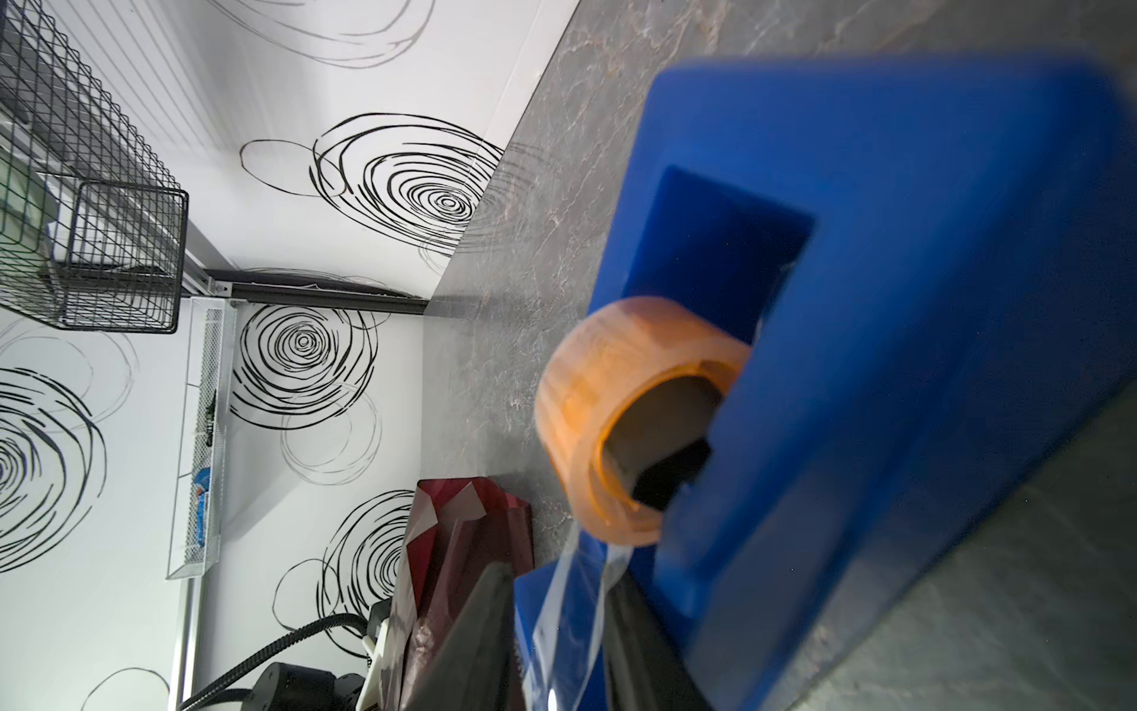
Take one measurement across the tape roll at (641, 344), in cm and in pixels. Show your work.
Actual size ≈ 4.0 cm
Edges: (573, 511), (676, 303)
Size in the image = √((676 − 573)² + (511 − 303)²) = 232 px
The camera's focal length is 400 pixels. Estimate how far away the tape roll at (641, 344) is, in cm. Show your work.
Distance = focal length × actual size ÷ size in the image = 400 × 4.0 ÷ 232 = 6.9 cm
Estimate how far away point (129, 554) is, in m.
0.697
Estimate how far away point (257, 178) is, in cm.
51.8
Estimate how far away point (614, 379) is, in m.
0.066
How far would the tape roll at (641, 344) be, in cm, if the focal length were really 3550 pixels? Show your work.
Distance = focal length × actual size ÷ size in the image = 3550 × 4.0 ÷ 232 = 61.2 cm
